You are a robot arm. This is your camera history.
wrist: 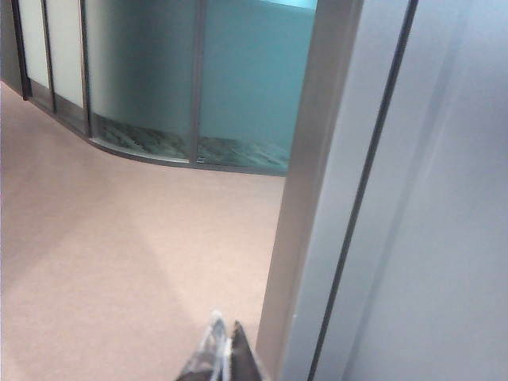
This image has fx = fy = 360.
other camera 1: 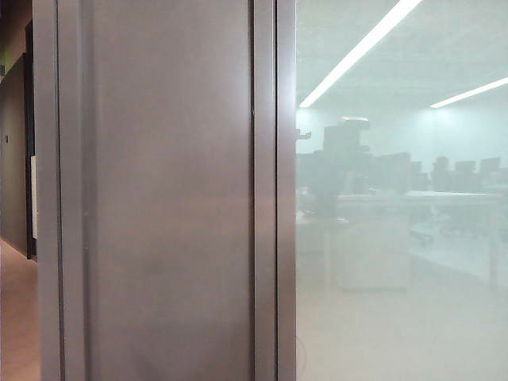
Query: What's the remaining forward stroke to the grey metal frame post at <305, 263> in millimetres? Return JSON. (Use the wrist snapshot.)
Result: {"result_mm": 119}
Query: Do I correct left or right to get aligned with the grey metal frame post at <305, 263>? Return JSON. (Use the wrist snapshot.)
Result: {"result": "right"}
